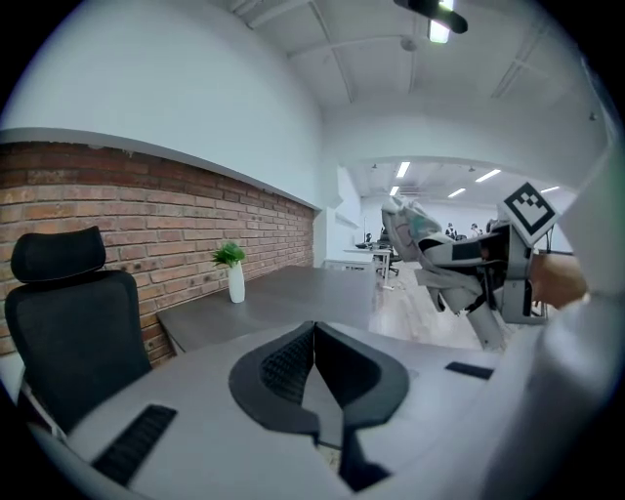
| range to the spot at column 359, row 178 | 4.72 m |
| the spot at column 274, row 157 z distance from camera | 0.99 m |
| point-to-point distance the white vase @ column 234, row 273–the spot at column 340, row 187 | 1.85 m |
